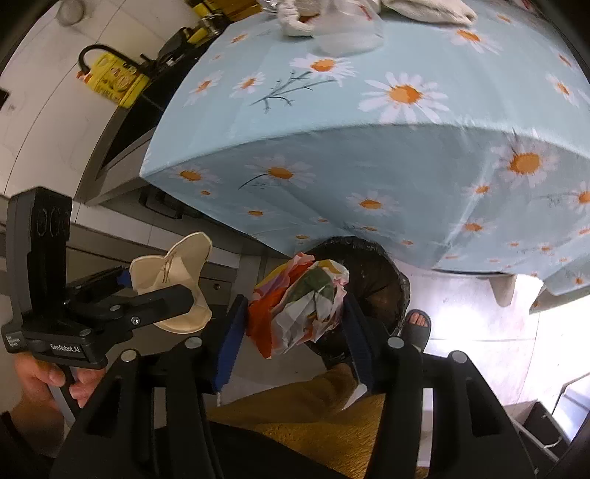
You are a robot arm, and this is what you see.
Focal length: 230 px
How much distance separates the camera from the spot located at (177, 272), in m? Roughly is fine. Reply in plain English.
0.15 m, roughly.
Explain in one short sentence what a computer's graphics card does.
A graphics card renders images and video for display on a screen.
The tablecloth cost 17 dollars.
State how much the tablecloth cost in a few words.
17 dollars
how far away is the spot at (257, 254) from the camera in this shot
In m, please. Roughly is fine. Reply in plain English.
Around 1.15 m.
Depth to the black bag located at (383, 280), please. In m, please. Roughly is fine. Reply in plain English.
0.45 m from the camera.
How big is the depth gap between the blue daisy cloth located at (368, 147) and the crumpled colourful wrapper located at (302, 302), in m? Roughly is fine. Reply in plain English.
About 0.03 m.
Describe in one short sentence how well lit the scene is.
The scene is well lit, with bright light on the floor.
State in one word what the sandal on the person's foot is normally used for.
Walking
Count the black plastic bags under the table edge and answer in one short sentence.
There is one black plastic bag.
